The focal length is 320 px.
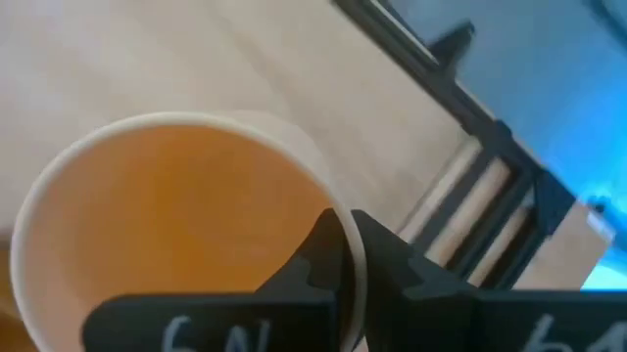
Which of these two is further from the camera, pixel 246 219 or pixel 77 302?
pixel 246 219

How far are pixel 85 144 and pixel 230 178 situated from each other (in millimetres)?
64

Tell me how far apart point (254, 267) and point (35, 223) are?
84mm

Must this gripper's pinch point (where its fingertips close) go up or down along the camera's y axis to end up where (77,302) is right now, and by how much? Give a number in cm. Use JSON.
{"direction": "down", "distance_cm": 2.4}

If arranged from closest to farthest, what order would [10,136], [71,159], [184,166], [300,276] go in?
[300,276], [71,159], [184,166], [10,136]

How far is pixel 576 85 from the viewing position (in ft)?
3.76

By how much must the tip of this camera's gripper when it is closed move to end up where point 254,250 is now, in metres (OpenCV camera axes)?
(-0.039, 0.018, 0.043)

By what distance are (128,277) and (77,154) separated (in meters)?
0.06

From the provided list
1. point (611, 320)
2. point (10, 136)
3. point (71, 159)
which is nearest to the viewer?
point (611, 320)

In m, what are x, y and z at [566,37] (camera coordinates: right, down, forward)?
(0.923, -0.502, 1.136)

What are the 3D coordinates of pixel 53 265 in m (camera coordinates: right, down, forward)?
(-0.081, 0.028, 0.097)

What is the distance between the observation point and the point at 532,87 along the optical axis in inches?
43.51

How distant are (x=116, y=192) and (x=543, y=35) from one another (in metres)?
1.44

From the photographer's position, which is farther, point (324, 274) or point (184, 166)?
point (184, 166)

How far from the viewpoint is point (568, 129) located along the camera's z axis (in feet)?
3.74

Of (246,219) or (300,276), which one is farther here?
(246,219)

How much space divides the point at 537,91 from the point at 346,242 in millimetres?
1332

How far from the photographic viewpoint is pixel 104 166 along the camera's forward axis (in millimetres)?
100

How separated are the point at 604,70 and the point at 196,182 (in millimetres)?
1591

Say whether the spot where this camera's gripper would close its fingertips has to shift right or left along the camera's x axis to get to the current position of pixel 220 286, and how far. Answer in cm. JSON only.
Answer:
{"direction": "left", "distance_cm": 5.2}

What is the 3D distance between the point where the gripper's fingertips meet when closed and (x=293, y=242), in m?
0.05

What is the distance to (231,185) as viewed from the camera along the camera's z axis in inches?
5.72

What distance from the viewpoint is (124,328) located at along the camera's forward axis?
34 millimetres

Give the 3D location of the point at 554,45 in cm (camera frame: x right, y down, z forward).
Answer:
(86.9, -46.9, 112.5)

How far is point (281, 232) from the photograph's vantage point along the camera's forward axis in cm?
15.3

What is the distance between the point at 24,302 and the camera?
88mm

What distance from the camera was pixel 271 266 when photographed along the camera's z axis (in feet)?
0.49
